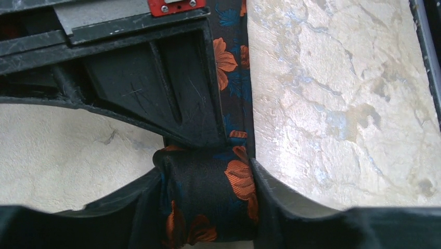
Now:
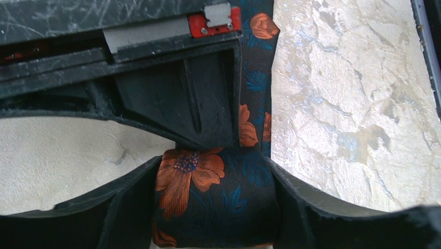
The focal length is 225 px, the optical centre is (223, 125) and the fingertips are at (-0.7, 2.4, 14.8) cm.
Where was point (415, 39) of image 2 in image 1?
[408, 17]
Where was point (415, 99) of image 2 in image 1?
[407, 78]
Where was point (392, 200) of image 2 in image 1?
[382, 177]
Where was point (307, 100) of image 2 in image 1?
[296, 80]
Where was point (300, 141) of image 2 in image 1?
[288, 120]
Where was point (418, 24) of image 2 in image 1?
[413, 3]
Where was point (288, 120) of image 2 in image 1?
[276, 99]
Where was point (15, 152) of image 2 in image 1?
[8, 133]
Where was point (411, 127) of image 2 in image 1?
[403, 105]
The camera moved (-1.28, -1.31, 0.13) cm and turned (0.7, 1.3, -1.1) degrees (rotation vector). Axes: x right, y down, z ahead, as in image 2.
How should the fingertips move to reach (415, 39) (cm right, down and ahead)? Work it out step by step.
In image 1: (408, 17)
Lens distortion: small
Without the rotation = (408, 17) rotated by (-0.7, -1.3, 1.1) degrees = (401, 26)
Disparity in x = 401 - 415 = -14 px
Pixels from centre = 401 - 223 = 178 px
Depth = (focal length * move right - pixels from centre * move ahead) / disparity = (225 * (-1.28) - 178 * 0.13) / (-14) = (-288 - 23.14) / (-14) = -311.14 / (-14) = 22.2 cm
Right of the camera ~ 19.2 cm
Down from the camera ~ -8.6 cm
From the fingertips = (right, down, depth) - fingertips = (19.2, -8.6, 22.2) - (-0.7, 2.4, 14.8) = (19.9, -11.0, 7.4) cm
If I closed now, would that point be between the fingertips? no
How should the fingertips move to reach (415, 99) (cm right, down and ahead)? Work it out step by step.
In image 1: (407, 78)
Lens distortion: small
Without the rotation = (407, 78) rotated by (-0.7, -1.3, 1.1) degrees = (399, 85)
Disparity in x = 399 - 415 = -16 px
Pixels from centre = 399 - 223 = 176 px
Depth = (focal length * move right - pixels from centre * move ahead) / disparity = (225 * (-1.28) - 176 * 0.13) / (-16) = (-288 - 22.88) / (-16) = -310.88 / (-16) = 19.4 cm
Right of the camera ~ 16.8 cm
Down from the camera ~ -2.2 cm
From the fingertips = (right, down, depth) - fingertips = (16.8, -2.2, 19.4) - (-0.7, 2.4, 14.8) = (17.5, -4.6, 4.6) cm
If I closed now, would that point be between the fingertips? no
